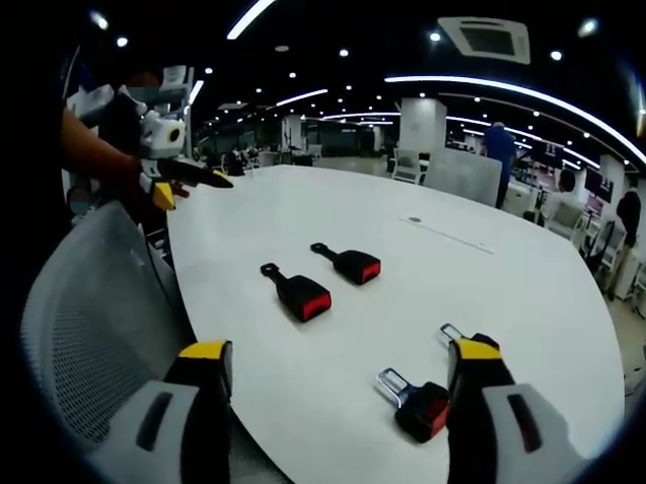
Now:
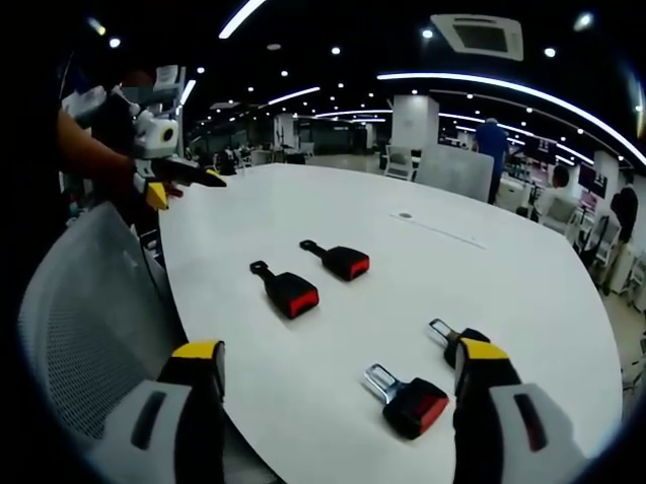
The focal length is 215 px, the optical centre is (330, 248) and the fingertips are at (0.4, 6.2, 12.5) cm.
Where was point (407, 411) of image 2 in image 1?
[419, 414]
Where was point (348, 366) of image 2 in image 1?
[359, 371]
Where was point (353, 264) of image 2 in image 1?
[365, 268]
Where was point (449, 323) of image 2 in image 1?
[460, 328]
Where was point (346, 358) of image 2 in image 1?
[357, 363]
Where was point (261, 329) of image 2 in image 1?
[272, 332]
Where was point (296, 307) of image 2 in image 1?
[309, 311]
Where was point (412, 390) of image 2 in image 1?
[424, 393]
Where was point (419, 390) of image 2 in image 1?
[431, 393]
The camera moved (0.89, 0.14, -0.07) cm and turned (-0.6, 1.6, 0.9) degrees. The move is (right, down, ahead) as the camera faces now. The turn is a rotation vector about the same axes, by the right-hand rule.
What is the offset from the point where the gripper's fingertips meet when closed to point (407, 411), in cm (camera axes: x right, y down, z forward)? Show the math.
In image 1: (419, 414)
Lens distortion: too large to triangulate
Depth by eye ≈ 12.8 cm
Right of the camera ≈ 6.3 cm
Down from the camera ≈ 13.1 cm
From the fingertips = (right, down, depth) - fingertips = (6.3, 13.1, 12.8) - (0.4, 6.2, 12.5) = (5.9, 6.9, 0.3) cm
Would the fingertips close on that exact spot? no
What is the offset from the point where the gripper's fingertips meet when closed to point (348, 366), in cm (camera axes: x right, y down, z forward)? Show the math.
In image 1: (359, 371)
Lens distortion: too large to triangulate
Depth by eye ≈ 19.9 cm
Right of the camera ≈ 1.9 cm
Down from the camera ≈ 12.3 cm
From the fingertips = (right, down, depth) - fingertips = (1.9, 12.3, 19.9) - (0.4, 6.2, 12.5) = (1.5, 6.1, 7.4) cm
Would the fingertips close on that exact spot? no
